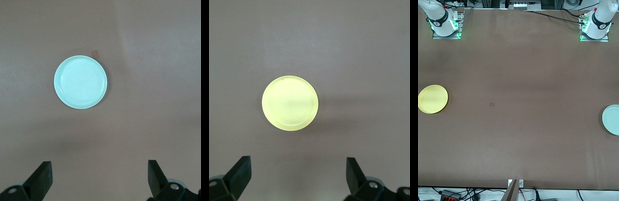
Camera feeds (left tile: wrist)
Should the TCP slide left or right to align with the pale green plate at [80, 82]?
Left.
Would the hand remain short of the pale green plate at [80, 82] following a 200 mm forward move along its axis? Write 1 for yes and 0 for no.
1
